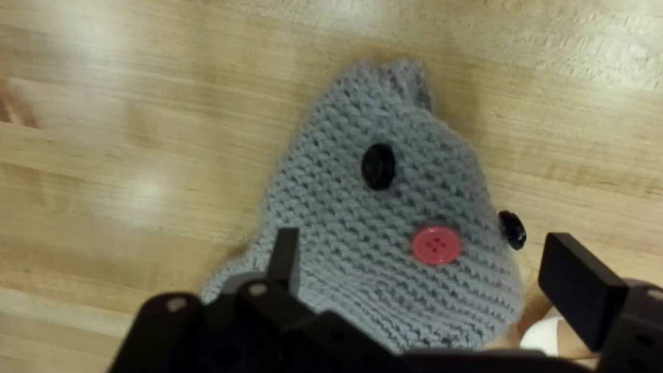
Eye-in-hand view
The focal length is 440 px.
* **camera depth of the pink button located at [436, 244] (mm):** 174
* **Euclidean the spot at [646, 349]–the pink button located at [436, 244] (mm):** 91
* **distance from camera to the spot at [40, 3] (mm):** 206
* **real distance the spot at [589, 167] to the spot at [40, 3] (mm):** 264
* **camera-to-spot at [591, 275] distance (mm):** 128
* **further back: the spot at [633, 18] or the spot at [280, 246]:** spot at [633, 18]
